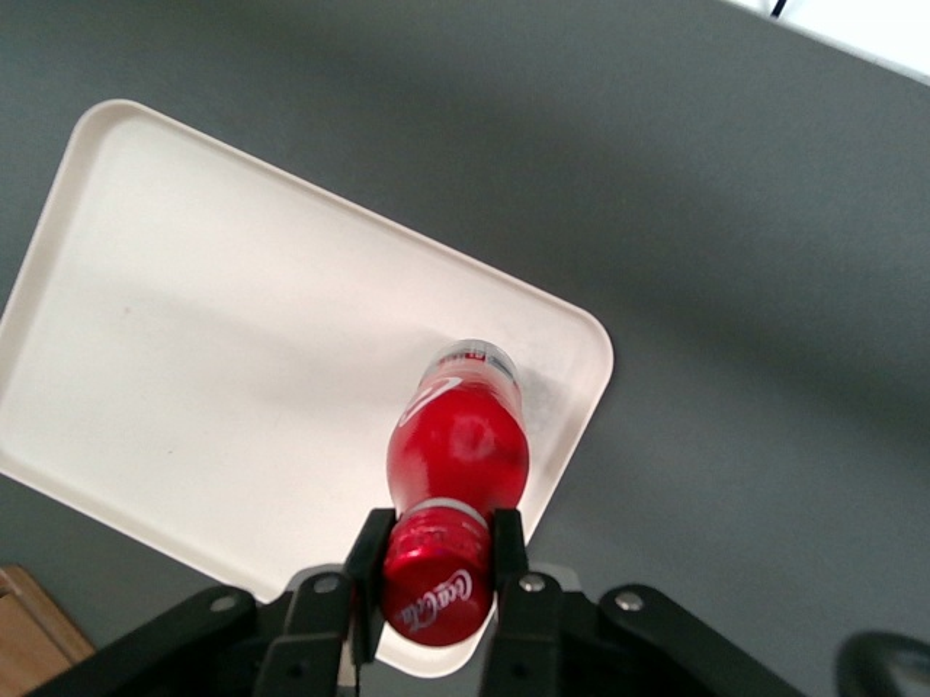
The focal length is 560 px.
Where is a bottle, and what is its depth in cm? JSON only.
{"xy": [457, 449], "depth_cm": 17.0}
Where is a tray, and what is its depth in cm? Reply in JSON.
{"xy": [221, 333], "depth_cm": 37.3}
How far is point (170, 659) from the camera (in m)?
0.09
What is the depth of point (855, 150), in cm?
35.0
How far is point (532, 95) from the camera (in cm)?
35.6
